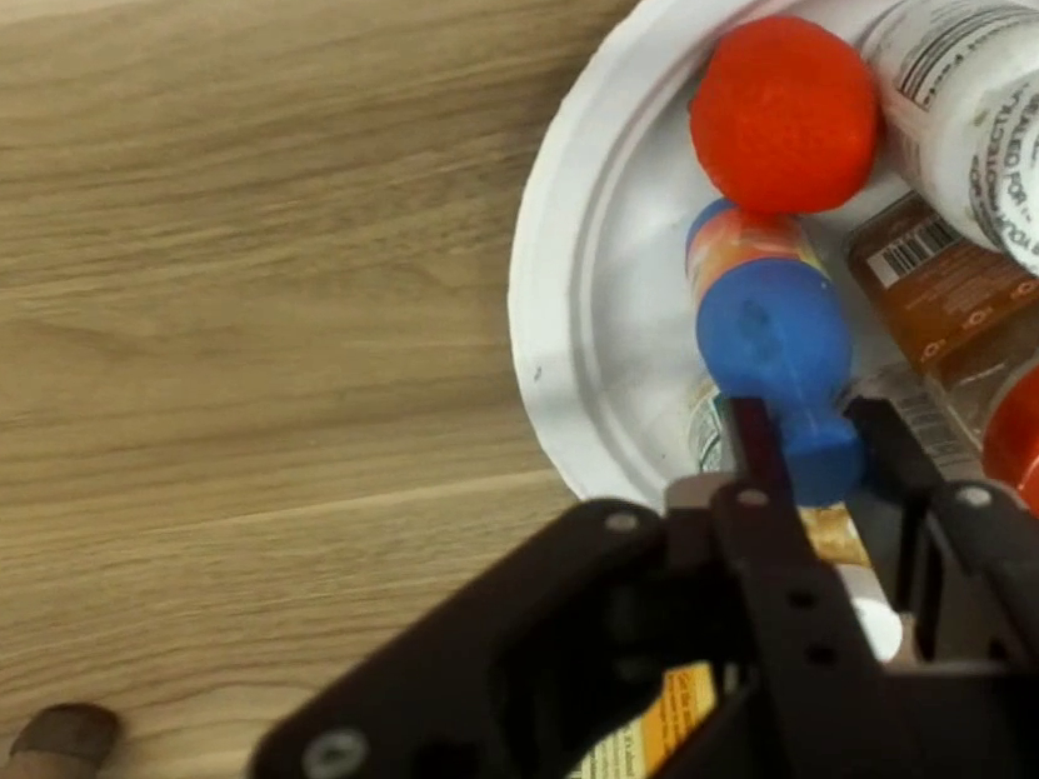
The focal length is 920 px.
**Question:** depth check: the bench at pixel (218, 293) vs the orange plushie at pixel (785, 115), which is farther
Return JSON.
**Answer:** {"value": "bench"}

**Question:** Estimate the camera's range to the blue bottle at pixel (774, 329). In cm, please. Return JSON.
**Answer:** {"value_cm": 18.1}

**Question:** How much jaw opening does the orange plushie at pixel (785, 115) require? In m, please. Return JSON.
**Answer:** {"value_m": 0.042}

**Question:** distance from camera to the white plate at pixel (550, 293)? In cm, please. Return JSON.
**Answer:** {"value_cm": 23.9}

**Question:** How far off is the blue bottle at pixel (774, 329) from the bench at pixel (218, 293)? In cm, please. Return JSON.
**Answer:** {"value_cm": 16.2}

